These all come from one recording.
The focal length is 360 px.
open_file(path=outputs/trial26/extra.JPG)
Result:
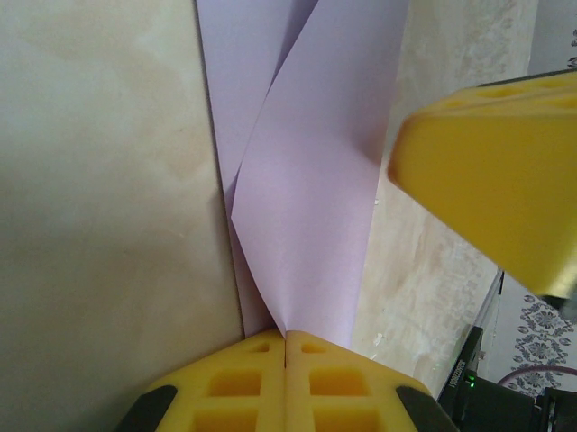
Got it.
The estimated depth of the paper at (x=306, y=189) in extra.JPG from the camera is 90 millimeters.
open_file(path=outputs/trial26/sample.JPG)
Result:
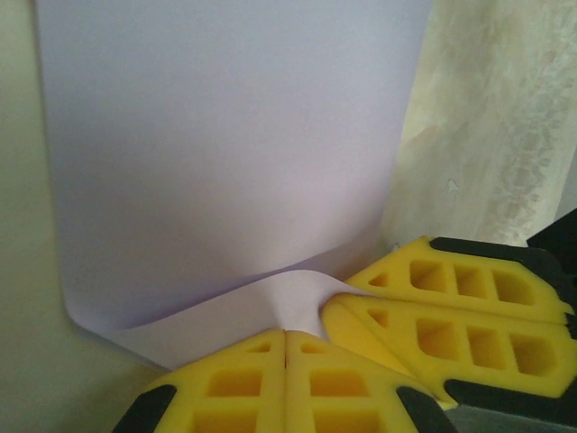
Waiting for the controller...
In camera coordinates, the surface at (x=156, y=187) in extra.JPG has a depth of 63 millimeters.
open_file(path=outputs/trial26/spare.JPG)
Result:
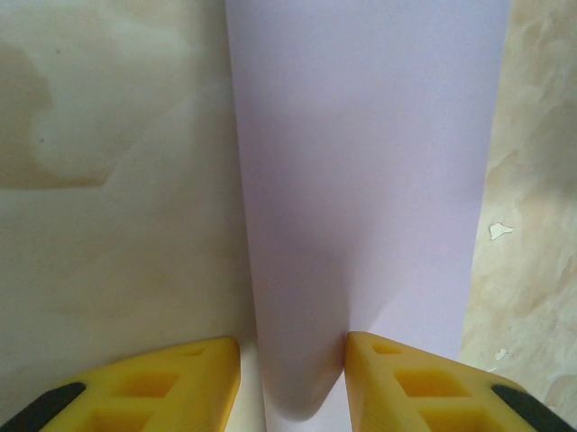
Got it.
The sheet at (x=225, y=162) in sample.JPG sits 73 millimeters from the camera.
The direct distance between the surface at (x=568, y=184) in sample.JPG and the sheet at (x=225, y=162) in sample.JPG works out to 647 millimeters.
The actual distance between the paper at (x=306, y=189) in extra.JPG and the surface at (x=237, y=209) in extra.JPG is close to 21 millimeters.
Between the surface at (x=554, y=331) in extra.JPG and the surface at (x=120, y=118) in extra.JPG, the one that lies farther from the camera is the surface at (x=554, y=331) in extra.JPG.
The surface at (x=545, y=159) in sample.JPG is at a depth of 330 millimeters.
